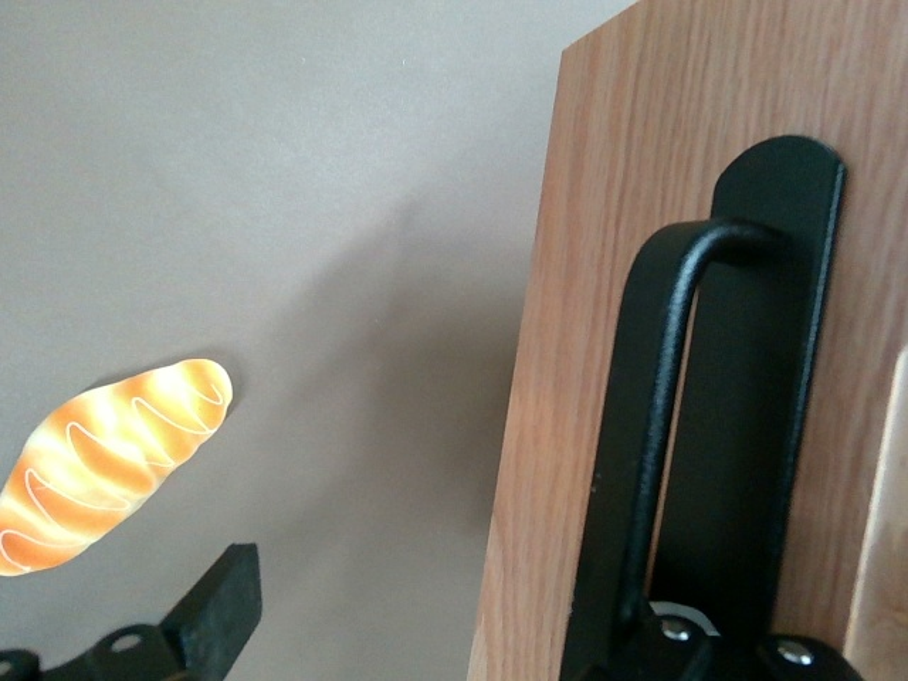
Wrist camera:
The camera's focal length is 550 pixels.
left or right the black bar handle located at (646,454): Right.
